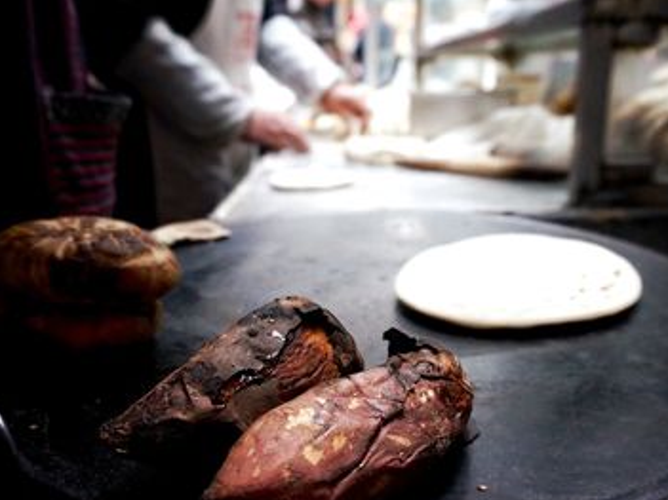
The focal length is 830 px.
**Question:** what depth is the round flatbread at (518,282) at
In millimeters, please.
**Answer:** Maybe 735 mm.

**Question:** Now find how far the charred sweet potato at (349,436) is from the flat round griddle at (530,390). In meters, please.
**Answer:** About 0.183 m, straight-line.

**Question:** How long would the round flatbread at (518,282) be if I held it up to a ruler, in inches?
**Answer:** 8.4 in or so.

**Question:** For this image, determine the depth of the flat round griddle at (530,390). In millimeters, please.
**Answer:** Approximately 562 mm.

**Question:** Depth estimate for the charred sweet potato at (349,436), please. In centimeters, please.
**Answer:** Roughly 42.6 cm.

